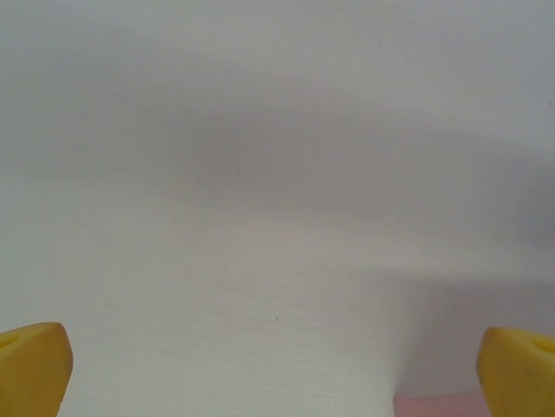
In the real scene, pixel [274, 368] and pixel [121, 252] are separated by 12 centimeters, point to point.
As the crow flies, pixel [284, 383] to pixel [172, 342] is 7 centimeters.
Pixel [179, 200] appears at a camera distance of 26 centimeters.
The distance between the lens and pixel [121, 252] is 24 centimeters.
Measured point to point, pixel [179, 200] and pixel [10, 231] are 10 centimeters apart.
The depth of pixel [172, 342] is 24 centimeters.
From where the picture was taken, pixel [408, 409] is about 26 centimeters away.
